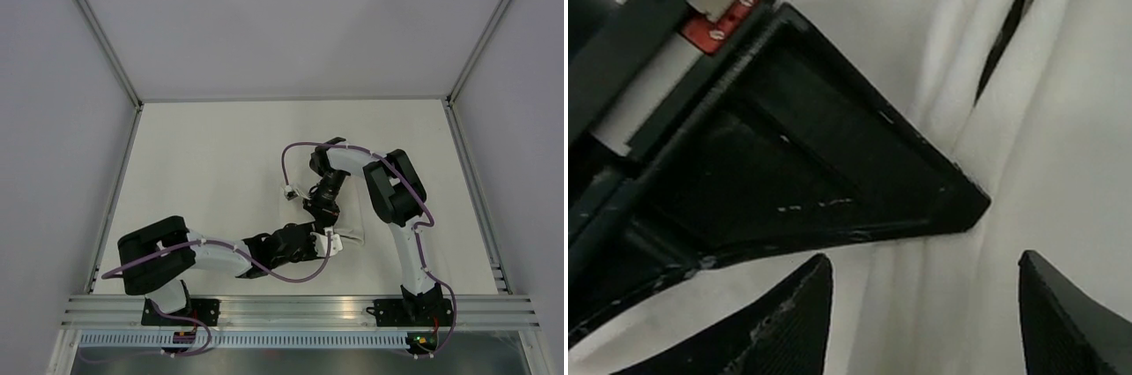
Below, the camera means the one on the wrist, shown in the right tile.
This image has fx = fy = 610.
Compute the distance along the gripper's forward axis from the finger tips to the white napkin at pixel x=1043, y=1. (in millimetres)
89 millimetres forward.
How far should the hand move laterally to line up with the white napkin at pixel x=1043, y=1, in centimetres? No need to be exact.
4 centimetres to the right, more or less.
